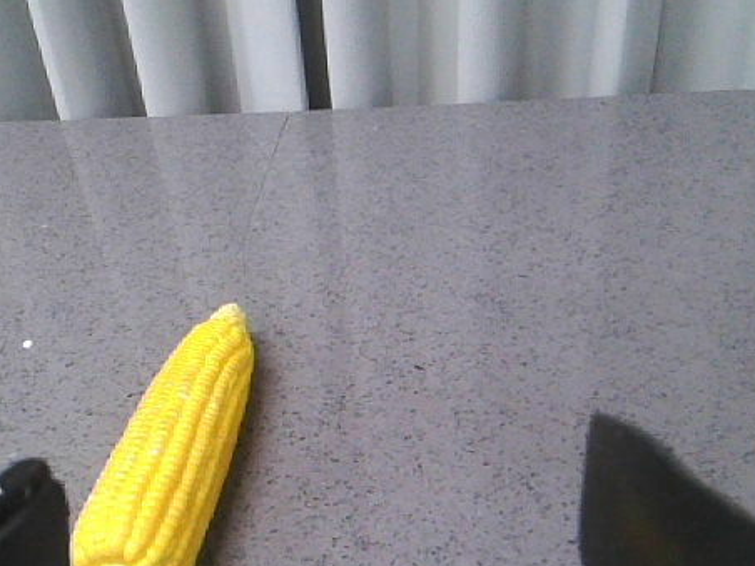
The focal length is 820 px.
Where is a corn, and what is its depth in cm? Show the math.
Position in the image: (171, 458)
Opposite edges: (122, 437), (226, 479)
Size in pixels = sqrt((226 - 122)^2 + (479 - 437)^2) = 112 px
Actual size: about 4.9 cm
Depth = focal length * actual size / size in pixels = 820 * 4.9 / 112 = 35.9 cm
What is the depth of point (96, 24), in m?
0.760
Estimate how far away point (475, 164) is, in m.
0.632
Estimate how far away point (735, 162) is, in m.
0.595
